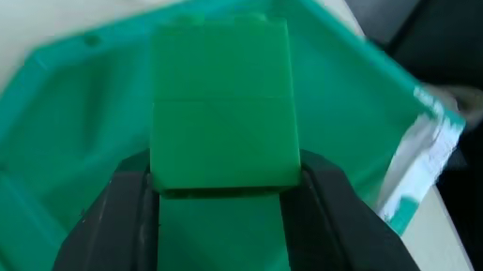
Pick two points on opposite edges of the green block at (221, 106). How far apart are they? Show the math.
True span ≈ 3.1 cm
Endpoints: (153, 113), (293, 100)
Span in pixels = sqrt((293 - 153)^2 + (113 - 100)^2) = 141 px
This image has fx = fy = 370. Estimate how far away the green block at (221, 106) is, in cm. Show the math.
Distance = focal length * true span / span in pixels = 370 * 3.1 / 141 = 8.1 cm
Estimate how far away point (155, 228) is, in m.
0.08
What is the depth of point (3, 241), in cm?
11.7
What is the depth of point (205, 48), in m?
0.09
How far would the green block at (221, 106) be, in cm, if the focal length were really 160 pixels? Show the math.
Distance = focal length * true span / span in pixels = 160 * 3.1 / 141 = 3.5 cm
